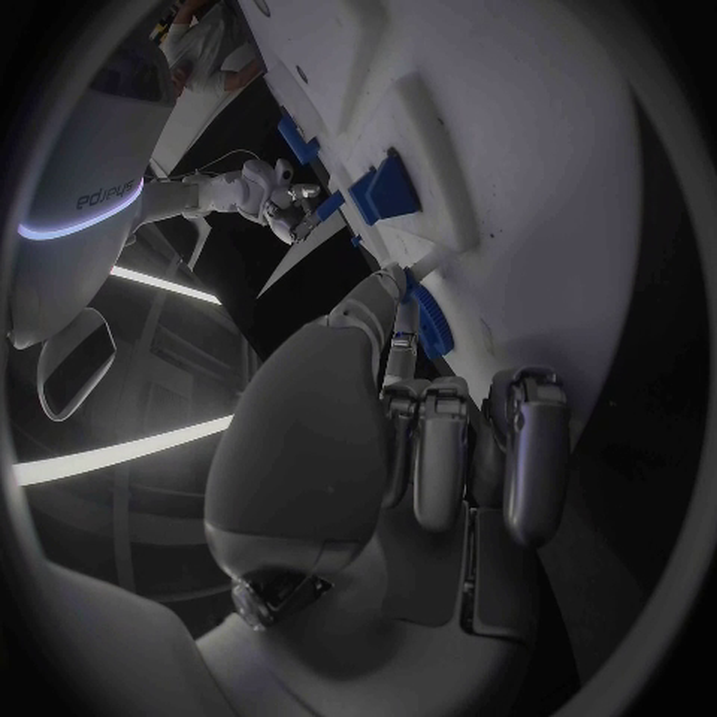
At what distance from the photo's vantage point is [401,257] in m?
0.163

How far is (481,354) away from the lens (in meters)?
0.102

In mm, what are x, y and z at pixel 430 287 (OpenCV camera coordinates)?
(47, -40, 131)

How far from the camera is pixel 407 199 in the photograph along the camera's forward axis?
0.207 ft

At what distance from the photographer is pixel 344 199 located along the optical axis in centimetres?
19.3

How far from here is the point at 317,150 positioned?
197 mm

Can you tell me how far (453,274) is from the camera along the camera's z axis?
0.291 ft

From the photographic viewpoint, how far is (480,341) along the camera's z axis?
0.096 metres

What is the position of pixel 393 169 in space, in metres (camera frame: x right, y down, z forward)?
(0.011, -0.053, 0.058)

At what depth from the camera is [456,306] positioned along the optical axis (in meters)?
0.106

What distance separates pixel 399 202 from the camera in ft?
0.209
